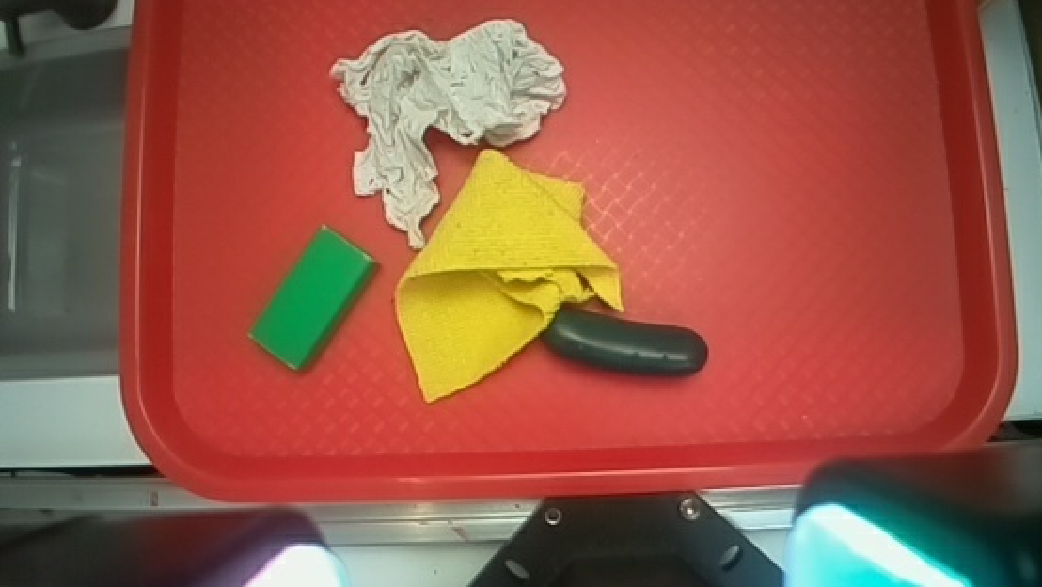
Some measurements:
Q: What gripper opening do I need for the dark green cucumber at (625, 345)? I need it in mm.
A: About 23mm.
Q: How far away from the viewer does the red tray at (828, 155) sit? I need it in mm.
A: About 295mm.
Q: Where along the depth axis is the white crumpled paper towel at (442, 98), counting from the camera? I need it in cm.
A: About 26.8cm.
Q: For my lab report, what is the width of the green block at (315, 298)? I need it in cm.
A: About 3.1cm.
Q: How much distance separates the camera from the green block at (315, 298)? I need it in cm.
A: About 27.1cm.
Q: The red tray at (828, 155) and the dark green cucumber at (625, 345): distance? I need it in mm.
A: About 140mm.
